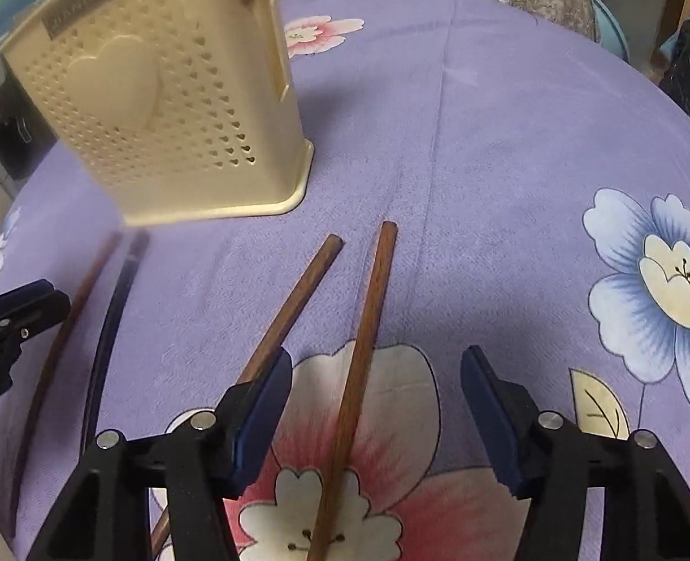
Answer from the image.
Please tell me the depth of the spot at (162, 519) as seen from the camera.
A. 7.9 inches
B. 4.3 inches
B
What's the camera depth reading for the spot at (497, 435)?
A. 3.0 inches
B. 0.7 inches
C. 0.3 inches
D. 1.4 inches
A
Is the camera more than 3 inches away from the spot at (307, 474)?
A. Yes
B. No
A
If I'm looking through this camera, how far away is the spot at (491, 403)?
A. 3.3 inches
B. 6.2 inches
A
